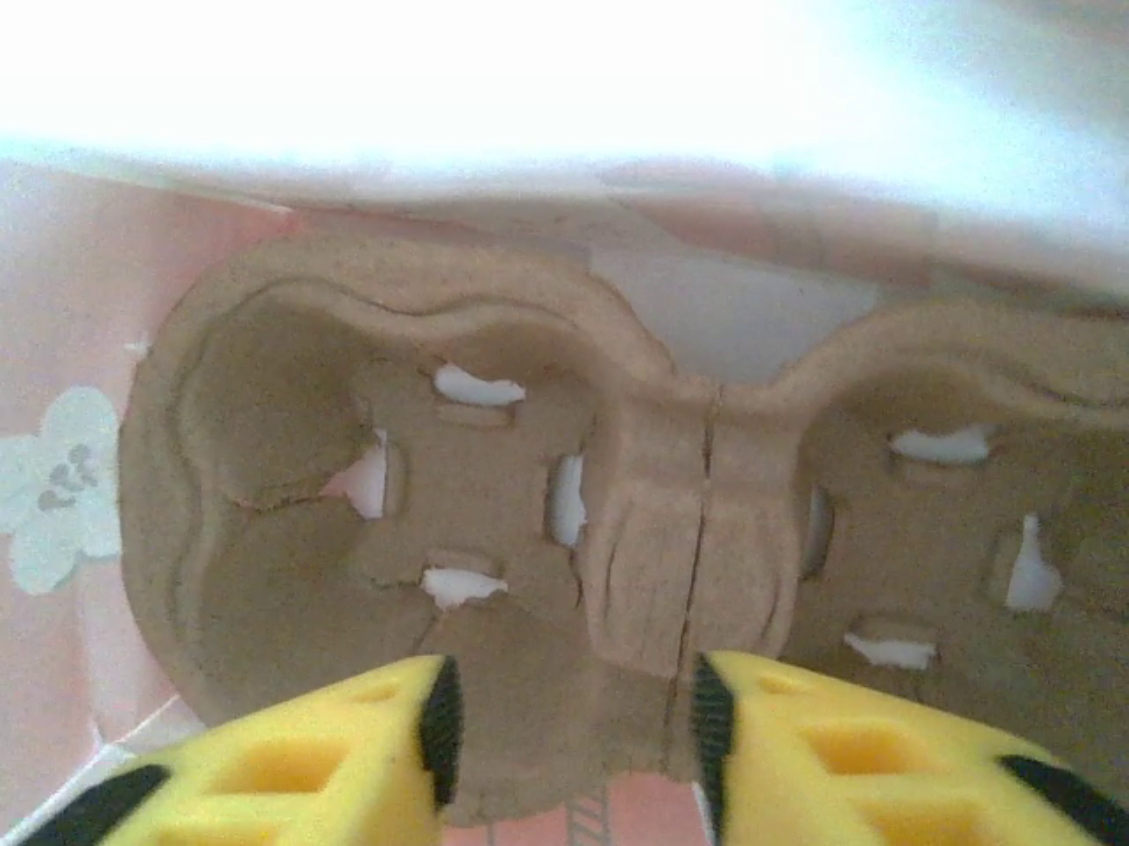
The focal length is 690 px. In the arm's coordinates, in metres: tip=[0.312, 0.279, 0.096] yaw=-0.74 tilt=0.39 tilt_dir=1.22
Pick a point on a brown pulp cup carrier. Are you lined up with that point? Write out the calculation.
Brown pulp cup carrier: at (530, 529)
Spot straight below the gripper: (622, 539)
Gap right in the image ≈ -0.023 m
Gap up in the image ≈ 0.002 m
Image right, in the arm's axes = (cos(yaw), sin(yaw)) = (cos(-0.74), sin(-0.74)) = (0.738, -0.674)
Image up, in the arm's axes = (-sin(yaw), cos(yaw)) = (0.674, 0.738)
Move = gap right * image right + gap up * image up = -0.023 * (0.738, -0.674) + 0.002 * (0.674, 0.738) = (-0.016, 0.017) m
New position = tip + move = (0.312, 0.279) + (-0.016, 0.017) = (0.296, 0.296) m
Length of the move = sqrt((-0.016)^2 + 0.017^2) = 0.023 m
Lined up (within 0.02 m)? 0.023 >= 0.02, so no
